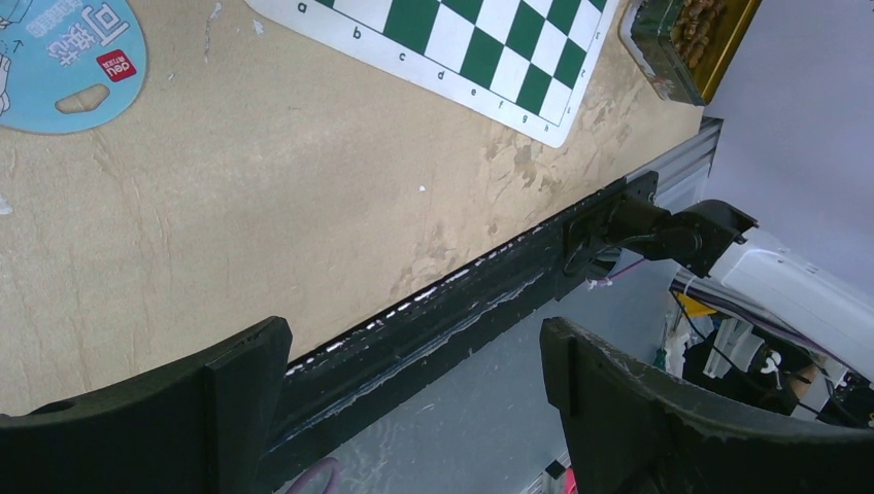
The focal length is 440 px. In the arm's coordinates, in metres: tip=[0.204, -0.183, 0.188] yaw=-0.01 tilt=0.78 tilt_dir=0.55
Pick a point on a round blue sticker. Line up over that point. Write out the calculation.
Round blue sticker: at (71, 40)
Spot straight below the gripper: (242, 194)
Error right in the picture ≈ -0.061 m
Error up in the picture ≈ 0.085 m
Picture right, in the arm's axes = (cos(yaw), sin(yaw)) = (cos(-0.01), sin(-0.01)) = (1.000, -0.010)
Picture up, in the arm's axes = (-sin(yaw), cos(yaw)) = (0.010, 1.000)
Move = error right × picture right + error up × picture up = -0.061 × (1.000, -0.010) + 0.085 × (0.010, 1.000) = (-0.060, 0.086) m
New position = tip + move = (0.204, -0.183) + (-0.060, 0.086) = (0.144, -0.097) m
Length of the move = √((-0.060)² + 0.086²) = 0.105 m
Lined up before moving (within 0.02 m)? 0.105 ≥ 0.02, so no
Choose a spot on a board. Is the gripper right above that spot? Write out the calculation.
Board: at (502, 54)
Spot straight below the gripper: (242, 194)
Error right in the picture ≈ 0.218 m
Error up in the picture ≈ 0.077 m
Picture right, in the arm's axes = (cos(yaw), sin(yaw)) = (cos(-0.01), sin(-0.01)) = (1.000, -0.010)
Picture up, in the arm's axes = (-sin(yaw), cos(yaw)) = (0.010, 1.000)
Move = error right × picture right + error up × picture up = 0.218 × (1.000, -0.010) + 0.077 × (0.010, 1.000) = (0.219, 0.075) m
New position = tip + move = (0.204, -0.183) + (0.219, 0.075) = (0.423, -0.108) m
Length of the move = √(0.219² + 0.075²) = 0.231 m
Lined up (within 0.02 m)? 0.231 ≥ 0.02, so no
